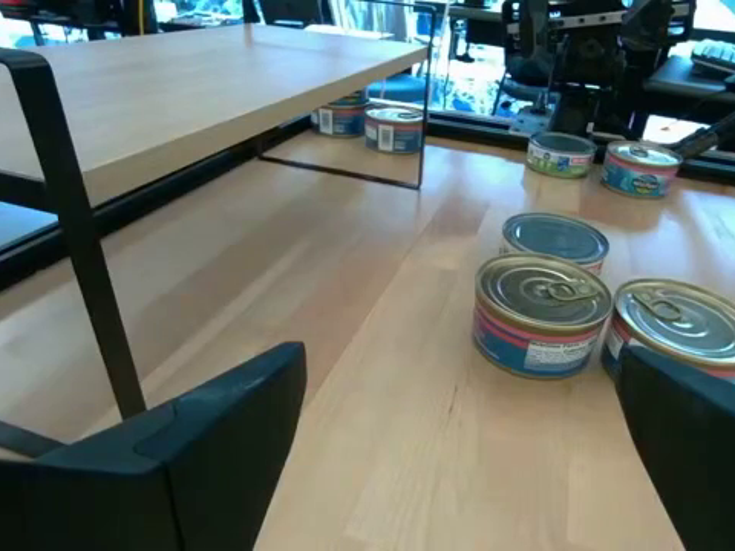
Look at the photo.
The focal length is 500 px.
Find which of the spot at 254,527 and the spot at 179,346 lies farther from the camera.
the spot at 179,346

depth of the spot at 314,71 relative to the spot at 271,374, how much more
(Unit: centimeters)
25.8 cm

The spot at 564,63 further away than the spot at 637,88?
no

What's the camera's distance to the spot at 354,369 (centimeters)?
30.4 cm

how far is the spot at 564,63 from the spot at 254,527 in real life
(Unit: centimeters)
62.0 cm

